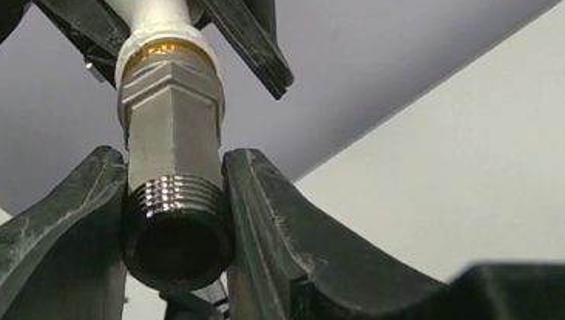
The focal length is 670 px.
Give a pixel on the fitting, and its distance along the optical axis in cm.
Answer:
(173, 156), 12.6 cm

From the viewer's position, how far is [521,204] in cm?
68.5

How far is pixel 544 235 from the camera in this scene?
65.1cm

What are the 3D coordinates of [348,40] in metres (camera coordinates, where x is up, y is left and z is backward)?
(0.151, -0.080, -0.847)

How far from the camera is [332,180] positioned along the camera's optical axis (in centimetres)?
83.4

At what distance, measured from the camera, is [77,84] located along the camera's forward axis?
0.751 m

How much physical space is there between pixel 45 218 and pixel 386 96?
2.747 ft

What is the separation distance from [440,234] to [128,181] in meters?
0.612

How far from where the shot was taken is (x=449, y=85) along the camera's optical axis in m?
0.852

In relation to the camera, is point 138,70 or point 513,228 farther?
point 513,228

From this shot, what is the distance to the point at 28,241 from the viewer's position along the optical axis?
0.086 meters

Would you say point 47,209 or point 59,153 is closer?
point 47,209

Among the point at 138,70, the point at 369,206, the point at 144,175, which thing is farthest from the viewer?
the point at 369,206

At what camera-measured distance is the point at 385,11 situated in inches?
33.22

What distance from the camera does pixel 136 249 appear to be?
11.7 cm

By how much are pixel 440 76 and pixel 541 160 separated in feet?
0.808

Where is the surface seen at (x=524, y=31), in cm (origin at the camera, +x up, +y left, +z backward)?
(16.1, -29.6, -85.8)

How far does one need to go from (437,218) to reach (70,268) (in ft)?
2.139
